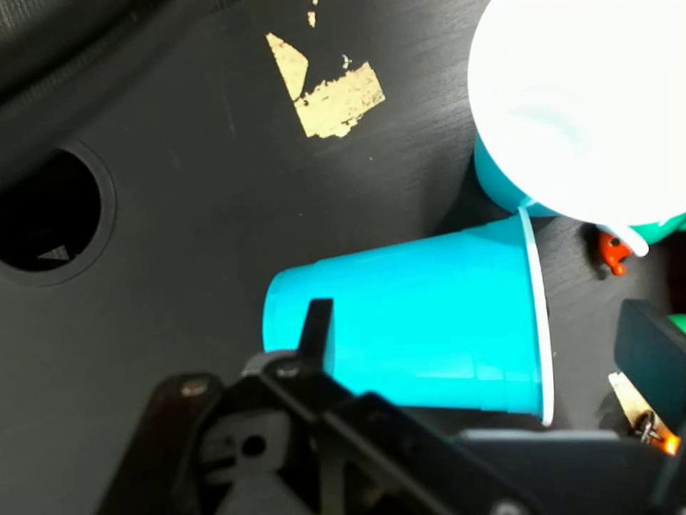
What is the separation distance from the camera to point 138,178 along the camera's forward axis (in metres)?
0.305

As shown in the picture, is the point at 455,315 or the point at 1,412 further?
the point at 1,412

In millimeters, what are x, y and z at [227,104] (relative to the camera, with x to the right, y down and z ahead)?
(-65, -86, 301)

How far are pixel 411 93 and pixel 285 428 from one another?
225mm

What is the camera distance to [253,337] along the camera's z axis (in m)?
0.296

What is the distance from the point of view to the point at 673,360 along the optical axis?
124 mm

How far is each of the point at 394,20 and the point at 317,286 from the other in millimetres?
165

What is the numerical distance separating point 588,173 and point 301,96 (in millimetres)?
176

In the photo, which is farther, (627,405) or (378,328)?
(627,405)

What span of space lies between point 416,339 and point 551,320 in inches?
4.59

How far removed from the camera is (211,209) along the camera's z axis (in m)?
0.301

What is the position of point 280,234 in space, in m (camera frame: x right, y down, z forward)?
(-0.035, -0.013, 0.296)

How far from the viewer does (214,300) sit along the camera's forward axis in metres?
0.299

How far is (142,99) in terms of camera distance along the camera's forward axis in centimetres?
30.6

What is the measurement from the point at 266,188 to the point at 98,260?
0.341 feet

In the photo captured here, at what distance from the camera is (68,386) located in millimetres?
306

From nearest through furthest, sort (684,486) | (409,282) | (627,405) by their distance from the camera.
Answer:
1. (684,486)
2. (409,282)
3. (627,405)

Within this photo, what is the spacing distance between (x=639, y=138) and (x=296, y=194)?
0.177 m

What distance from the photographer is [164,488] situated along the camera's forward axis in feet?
0.274

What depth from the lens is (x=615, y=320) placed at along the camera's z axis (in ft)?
0.905

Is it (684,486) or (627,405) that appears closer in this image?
(684,486)

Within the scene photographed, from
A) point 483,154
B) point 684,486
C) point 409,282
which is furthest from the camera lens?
point 483,154

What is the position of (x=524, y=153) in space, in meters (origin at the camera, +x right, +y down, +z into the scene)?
(0.061, -0.035, 0.173)
